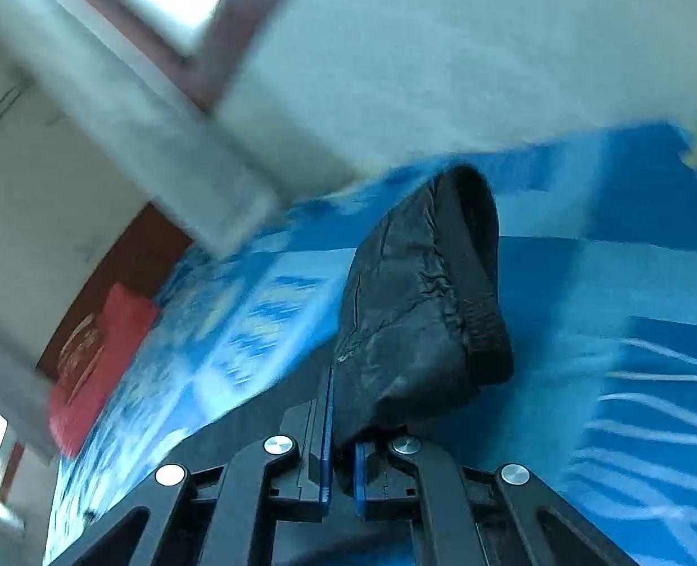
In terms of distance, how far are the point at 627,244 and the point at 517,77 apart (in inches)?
6.09

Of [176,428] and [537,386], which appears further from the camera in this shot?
[176,428]

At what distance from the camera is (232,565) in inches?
1.58

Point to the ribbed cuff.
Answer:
(483, 289)

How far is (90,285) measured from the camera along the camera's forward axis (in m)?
1.319

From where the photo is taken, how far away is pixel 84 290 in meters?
1.306

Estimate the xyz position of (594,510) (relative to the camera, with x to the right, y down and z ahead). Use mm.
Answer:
(90, 81, 81)

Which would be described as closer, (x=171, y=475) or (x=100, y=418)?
(x=171, y=475)

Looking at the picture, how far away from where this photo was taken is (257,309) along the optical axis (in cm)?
43.5

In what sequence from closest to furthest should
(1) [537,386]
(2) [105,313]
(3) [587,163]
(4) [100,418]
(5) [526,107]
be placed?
(1) [537,386] → (3) [587,163] → (5) [526,107] → (4) [100,418] → (2) [105,313]

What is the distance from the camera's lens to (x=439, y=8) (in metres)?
0.201

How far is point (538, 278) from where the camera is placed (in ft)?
0.564

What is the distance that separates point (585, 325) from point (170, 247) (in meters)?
1.650

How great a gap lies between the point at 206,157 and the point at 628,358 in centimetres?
53.6

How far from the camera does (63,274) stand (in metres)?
1.274

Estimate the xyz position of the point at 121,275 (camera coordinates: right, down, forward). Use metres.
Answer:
(-1.061, -0.042, 1.379)

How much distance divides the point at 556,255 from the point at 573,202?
44 mm

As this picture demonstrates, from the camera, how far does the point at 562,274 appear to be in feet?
0.530
